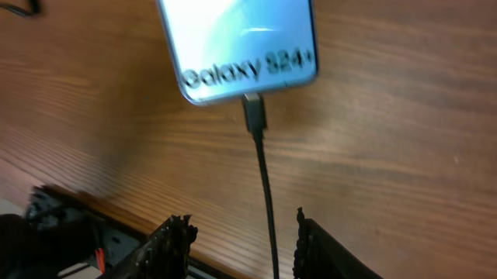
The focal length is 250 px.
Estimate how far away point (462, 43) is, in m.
0.272
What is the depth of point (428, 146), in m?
0.278
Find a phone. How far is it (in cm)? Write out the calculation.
Pixel: (242, 41)
Edges: (170, 52), (317, 52)
Size in the image = 317 - 170 = 147 px
Physical size ~ 7.5 cm
Depth = focal length * physical size / size in the image = 250 * 7.5 / 147 = 12.8 cm
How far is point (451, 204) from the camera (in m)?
0.268
